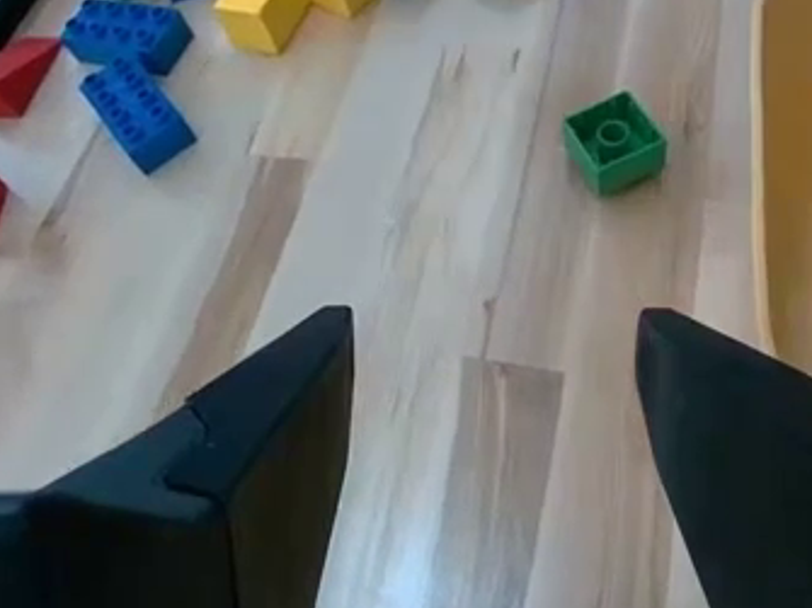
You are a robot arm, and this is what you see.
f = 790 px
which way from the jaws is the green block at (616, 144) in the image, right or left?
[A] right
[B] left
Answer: A
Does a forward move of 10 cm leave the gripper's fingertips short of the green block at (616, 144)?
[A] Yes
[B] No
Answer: A
